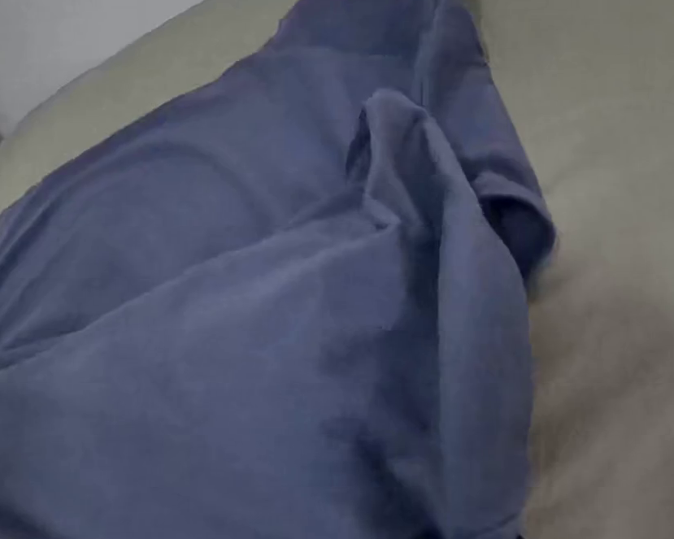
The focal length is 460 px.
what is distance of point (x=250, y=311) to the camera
Estimated at 17.4 centimeters.
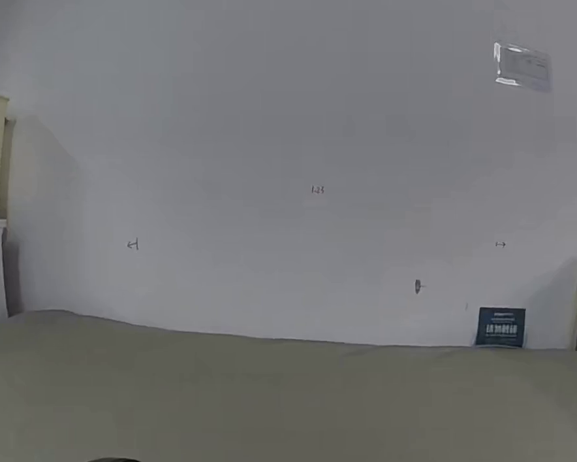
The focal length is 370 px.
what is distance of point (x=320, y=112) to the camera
Estimated at 116.0 centimeters.
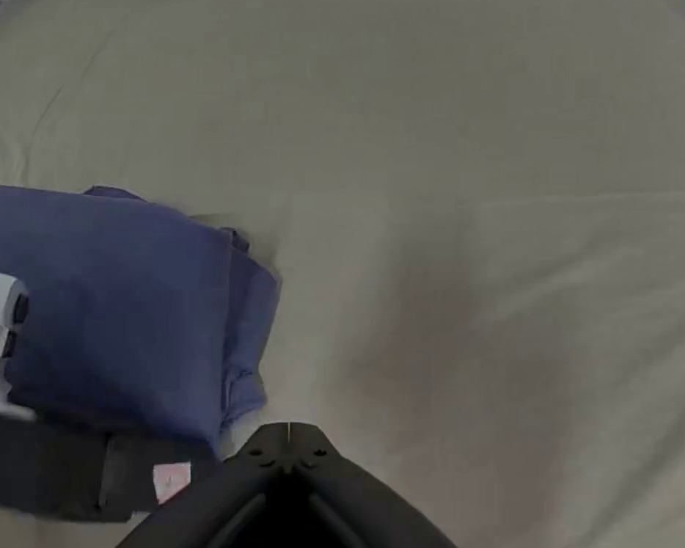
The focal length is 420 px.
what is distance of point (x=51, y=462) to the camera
Estimated at 12.1 centimeters.
